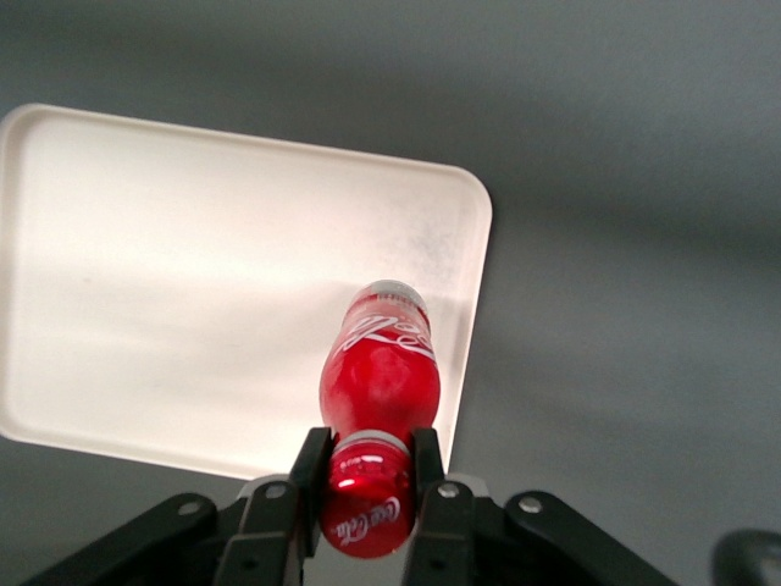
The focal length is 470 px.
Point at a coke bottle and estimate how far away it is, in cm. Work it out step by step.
Pixel: (377, 372)
Edges: (323, 419), (433, 419)
Span in the image = 433 − 323 = 110 px
Real span ≈ 3.9 cm
Distance = focal length × real span / span in the image = 470 × 3.9 / 110 = 16.7 cm
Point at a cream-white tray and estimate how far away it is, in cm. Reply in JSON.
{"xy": [184, 281], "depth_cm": 37.3}
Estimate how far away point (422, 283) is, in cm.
36.7
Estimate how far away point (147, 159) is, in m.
0.36
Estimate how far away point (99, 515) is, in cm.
39.7
